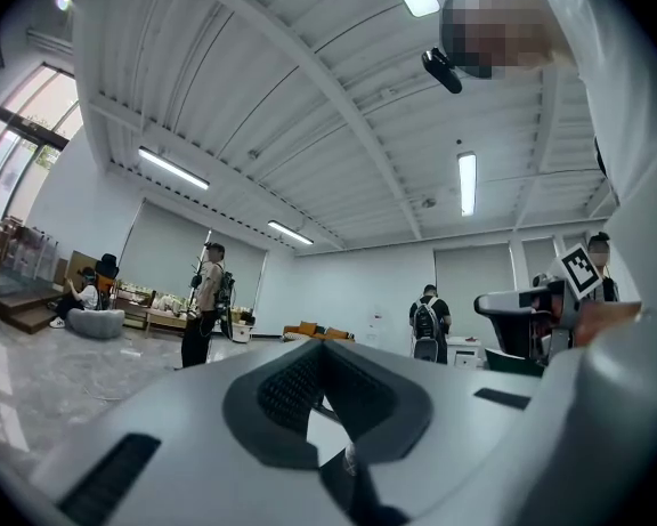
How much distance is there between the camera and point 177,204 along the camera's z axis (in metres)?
3.00

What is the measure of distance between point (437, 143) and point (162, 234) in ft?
16.90

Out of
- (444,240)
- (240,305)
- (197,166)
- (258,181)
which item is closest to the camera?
(197,166)

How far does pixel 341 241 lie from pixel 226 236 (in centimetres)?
306.1

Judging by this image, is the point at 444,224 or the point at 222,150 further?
the point at 444,224

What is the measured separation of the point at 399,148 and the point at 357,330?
3.51m

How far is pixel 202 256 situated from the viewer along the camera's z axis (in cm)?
359.7

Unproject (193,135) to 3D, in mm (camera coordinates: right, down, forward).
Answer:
(-1767, -1688, 1560)

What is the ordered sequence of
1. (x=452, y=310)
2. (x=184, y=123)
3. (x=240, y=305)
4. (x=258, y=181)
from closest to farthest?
(x=184, y=123) → (x=258, y=181) → (x=452, y=310) → (x=240, y=305)

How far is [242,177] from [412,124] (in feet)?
8.03

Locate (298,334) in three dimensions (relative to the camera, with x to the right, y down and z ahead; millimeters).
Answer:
(-726, 1761, 3988)

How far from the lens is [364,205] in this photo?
9.578 feet

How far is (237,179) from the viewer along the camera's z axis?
7.658 feet

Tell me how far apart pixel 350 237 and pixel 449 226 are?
2271 millimetres

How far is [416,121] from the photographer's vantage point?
132.3 centimetres

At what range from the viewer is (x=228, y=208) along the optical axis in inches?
135.95

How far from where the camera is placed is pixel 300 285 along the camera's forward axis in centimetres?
516.1

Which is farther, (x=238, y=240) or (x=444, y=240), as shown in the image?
(x=238, y=240)

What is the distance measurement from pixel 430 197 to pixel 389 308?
2.37m

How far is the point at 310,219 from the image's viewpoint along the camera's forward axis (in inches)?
140.72

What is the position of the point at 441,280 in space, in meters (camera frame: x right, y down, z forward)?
(2.314, 0.357, 3.174)

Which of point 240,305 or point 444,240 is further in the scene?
point 240,305

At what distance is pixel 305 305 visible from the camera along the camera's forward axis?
15.857ft
